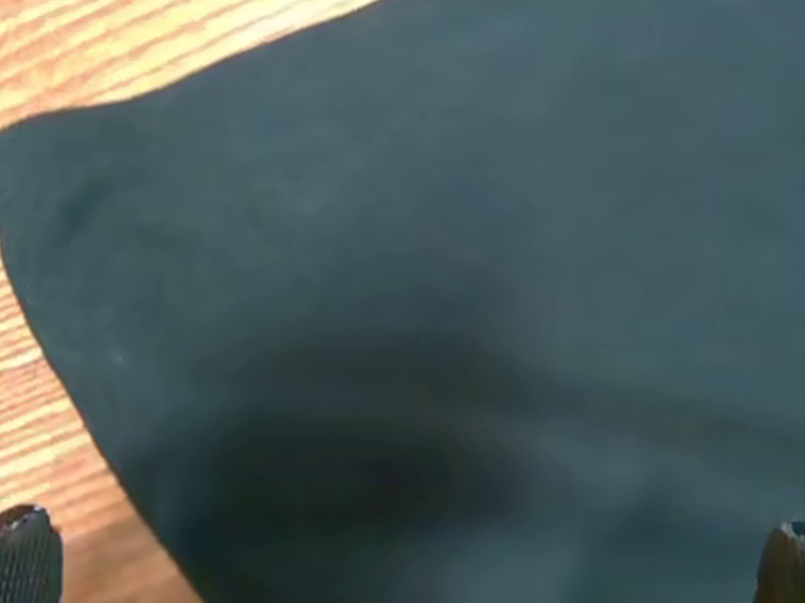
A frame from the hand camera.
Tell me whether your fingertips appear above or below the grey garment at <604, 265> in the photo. below
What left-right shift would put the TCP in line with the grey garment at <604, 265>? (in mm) right 45 millimeters
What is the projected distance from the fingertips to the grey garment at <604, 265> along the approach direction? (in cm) about 8.5 centimeters
